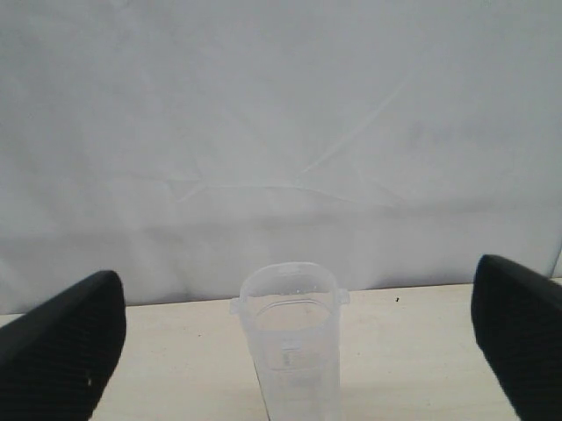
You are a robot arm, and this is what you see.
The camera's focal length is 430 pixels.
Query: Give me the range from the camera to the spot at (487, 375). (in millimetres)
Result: That's 451 mm.
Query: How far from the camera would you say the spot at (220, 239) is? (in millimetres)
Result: That's 557 mm.
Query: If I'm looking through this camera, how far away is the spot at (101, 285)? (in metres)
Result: Depth: 0.109 m.
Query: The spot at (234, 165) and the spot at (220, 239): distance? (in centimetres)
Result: Somewhere around 11.1 cm.
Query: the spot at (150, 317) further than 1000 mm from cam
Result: No.
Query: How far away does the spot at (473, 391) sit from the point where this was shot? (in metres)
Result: Approximately 0.437 m.
